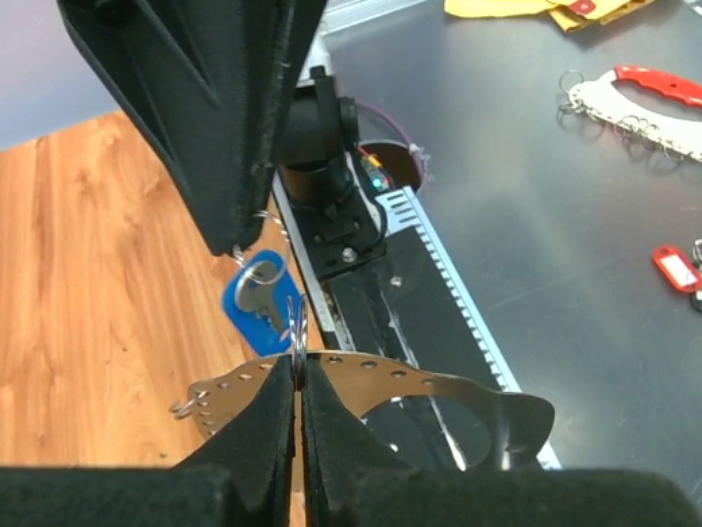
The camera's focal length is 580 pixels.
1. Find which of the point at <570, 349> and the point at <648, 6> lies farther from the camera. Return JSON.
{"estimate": "point at <648, 6>"}
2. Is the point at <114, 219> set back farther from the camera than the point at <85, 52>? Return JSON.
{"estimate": true}
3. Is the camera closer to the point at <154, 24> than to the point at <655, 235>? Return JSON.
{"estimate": true}
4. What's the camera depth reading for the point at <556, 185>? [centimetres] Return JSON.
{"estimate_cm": 57.2}
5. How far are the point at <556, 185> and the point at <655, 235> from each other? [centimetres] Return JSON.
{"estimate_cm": 9.6}
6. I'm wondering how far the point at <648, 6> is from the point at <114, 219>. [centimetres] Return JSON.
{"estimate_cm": 64.8}
